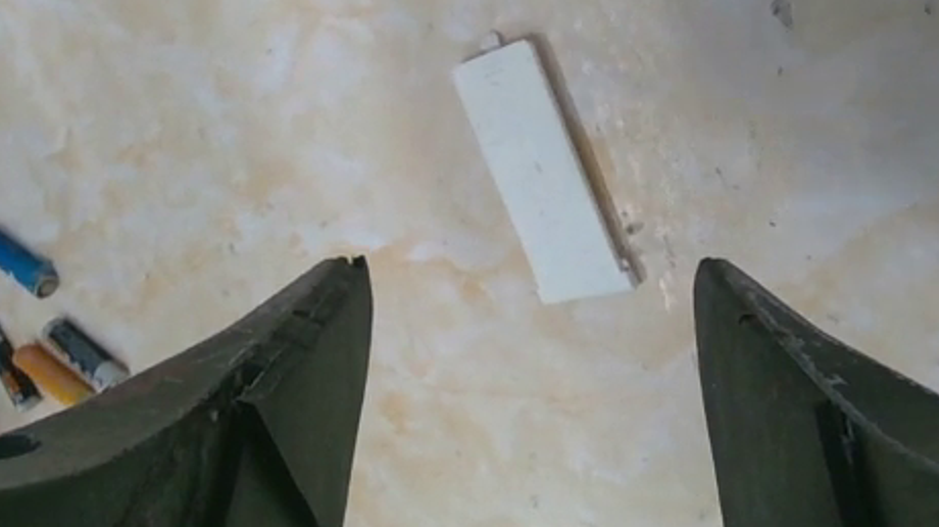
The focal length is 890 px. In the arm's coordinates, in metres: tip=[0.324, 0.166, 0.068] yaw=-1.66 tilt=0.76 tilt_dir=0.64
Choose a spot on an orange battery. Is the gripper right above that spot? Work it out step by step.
Orange battery: pixel (47, 372)
Spot straight below the gripper: (660, 182)
Offset right in the image ~ -0.271 m
Offset up in the image ~ -0.142 m
Image right, in the arm's axes = (cos(yaw), sin(yaw)) = (cos(-1.66), sin(-1.66)) = (-0.089, -0.996)
Image up, in the arm's axes = (-sin(yaw), cos(yaw)) = (0.996, -0.089)
Move = offset right * image right + offset up * image up = -0.271 * (-0.089, -0.996) + (-0.142) * (0.996, -0.089) = (-0.117, 0.283) m
New position = tip + move = (0.324, 0.166) + (-0.117, 0.283) = (0.207, 0.449) m
Length of the move = sqrt((-0.117)**2 + 0.283**2) = 0.306 m
Lined up (within 0.02 m)? 0.306 >= 0.02, so no
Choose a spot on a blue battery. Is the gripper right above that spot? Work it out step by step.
Blue battery: pixel (17, 260)
Spot straight below the gripper: (660, 182)
Offset right in the image ~ -0.271 m
Offset up in the image ~ -0.089 m
Image right, in the arm's axes = (cos(yaw), sin(yaw)) = (cos(-1.66), sin(-1.66)) = (-0.089, -0.996)
Image up, in the arm's axes = (-sin(yaw), cos(yaw)) = (0.996, -0.089)
Move = offset right * image right + offset up * image up = -0.271 * (-0.089, -0.996) + (-0.089) * (0.996, -0.089) = (-0.065, 0.278) m
New position = tip + move = (0.324, 0.166) + (-0.065, 0.278) = (0.259, 0.444) m
Length of the move = sqrt((-0.065)**2 + 0.278**2) = 0.285 m
Lined up (within 0.02 m)? 0.285 >= 0.02, so no
